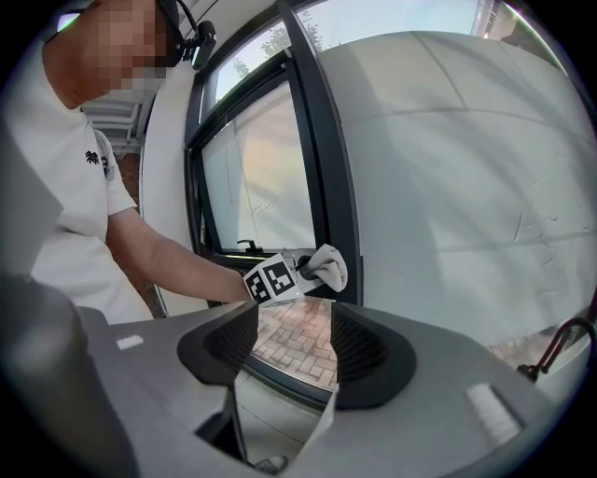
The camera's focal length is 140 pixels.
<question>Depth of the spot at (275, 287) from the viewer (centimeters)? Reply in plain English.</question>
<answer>21.6 cm or so.</answer>
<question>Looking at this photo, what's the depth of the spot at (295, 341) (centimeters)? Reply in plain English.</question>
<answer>It's roughly 119.7 cm from the lens.</answer>
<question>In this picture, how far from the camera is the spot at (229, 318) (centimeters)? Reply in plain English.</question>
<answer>It's roughly 6.4 cm from the lens.</answer>
